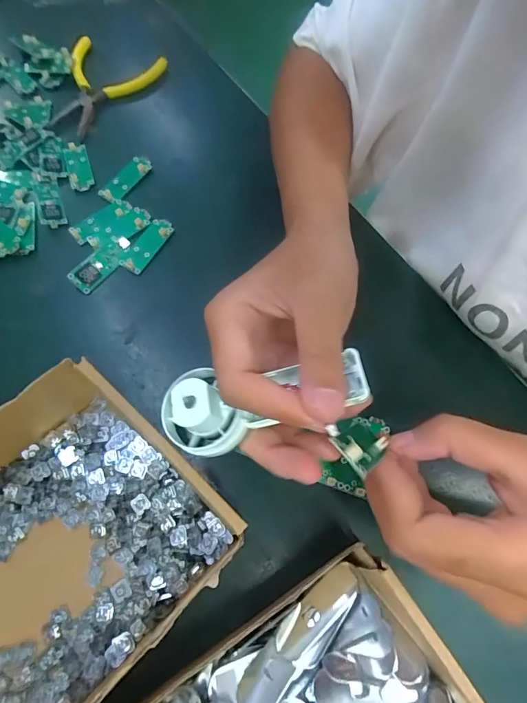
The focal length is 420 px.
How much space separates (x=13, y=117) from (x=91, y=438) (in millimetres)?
303

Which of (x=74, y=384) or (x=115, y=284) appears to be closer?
(x=74, y=384)

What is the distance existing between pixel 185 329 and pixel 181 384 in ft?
0.444

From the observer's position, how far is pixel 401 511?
16.6 cm

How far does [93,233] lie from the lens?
325mm

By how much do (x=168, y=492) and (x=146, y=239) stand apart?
0.632 feet

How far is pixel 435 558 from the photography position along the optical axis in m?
0.152

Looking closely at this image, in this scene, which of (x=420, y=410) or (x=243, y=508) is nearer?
(x=243, y=508)

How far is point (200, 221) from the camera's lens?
0.350 meters

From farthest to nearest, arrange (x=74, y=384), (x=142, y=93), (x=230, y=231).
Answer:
(x=142, y=93) → (x=230, y=231) → (x=74, y=384)

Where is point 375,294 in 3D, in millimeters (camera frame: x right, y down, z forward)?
(95, -49, 356)

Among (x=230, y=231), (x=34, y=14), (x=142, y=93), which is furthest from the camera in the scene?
(x=34, y=14)

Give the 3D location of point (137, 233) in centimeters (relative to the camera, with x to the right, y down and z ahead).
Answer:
(-9.9, -9.3, 32.9)

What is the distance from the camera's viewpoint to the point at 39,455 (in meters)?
0.259

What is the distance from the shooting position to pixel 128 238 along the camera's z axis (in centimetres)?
32.6

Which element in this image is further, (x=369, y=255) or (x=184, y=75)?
(x=184, y=75)

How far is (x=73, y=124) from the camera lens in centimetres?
37.2

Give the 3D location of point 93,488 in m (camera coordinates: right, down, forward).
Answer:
(-0.102, 0.082, 0.252)

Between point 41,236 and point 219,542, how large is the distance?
262 mm

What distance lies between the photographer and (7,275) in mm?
314

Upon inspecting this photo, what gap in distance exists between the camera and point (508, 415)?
0.311m

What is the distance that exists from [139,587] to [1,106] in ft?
1.393

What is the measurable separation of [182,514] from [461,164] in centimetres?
26.0
